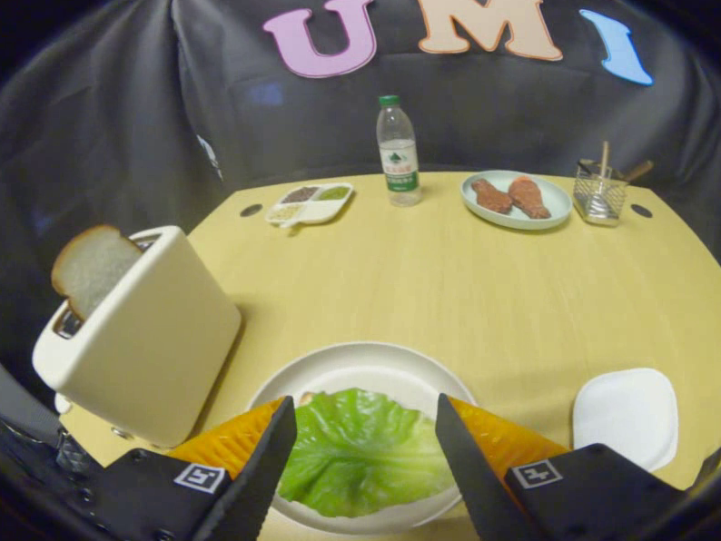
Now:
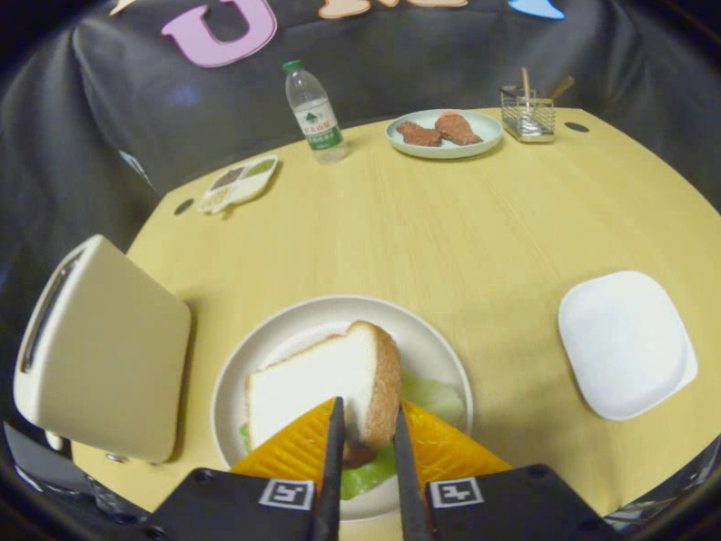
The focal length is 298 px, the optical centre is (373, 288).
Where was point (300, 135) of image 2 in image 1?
[378, 170]
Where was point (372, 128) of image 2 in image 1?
[448, 178]
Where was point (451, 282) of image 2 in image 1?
[492, 351]
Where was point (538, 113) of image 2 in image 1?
[610, 195]
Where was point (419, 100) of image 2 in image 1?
[498, 155]
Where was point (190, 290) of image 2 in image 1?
[244, 296]
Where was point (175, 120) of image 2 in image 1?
[261, 122]
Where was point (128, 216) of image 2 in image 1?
[193, 202]
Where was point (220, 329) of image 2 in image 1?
[265, 343]
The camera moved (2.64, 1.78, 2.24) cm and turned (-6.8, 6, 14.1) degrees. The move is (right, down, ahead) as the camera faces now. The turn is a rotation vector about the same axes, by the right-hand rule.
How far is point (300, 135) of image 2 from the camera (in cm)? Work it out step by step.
Same point in image 1: (378, 170)
Lens distortion: too large to triangulate
Depth by eye ≈ 68.3 cm
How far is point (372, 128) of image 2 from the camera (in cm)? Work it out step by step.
Same point in image 1: (448, 178)
Lens distortion: too large to triangulate
Depth by eye ≈ 58.0 cm
